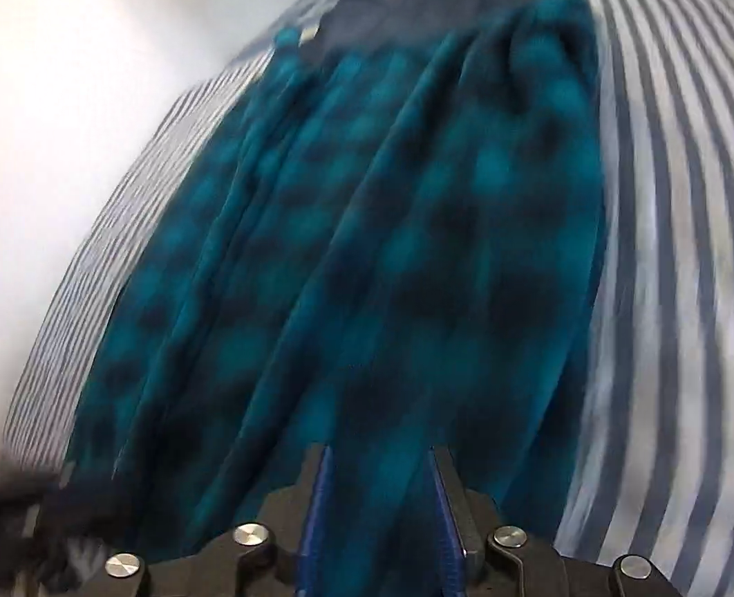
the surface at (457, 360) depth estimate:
203 mm
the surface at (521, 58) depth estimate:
274 mm
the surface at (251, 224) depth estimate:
340 mm
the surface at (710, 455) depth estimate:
132 mm
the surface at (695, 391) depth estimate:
153 mm
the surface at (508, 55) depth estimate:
288 mm
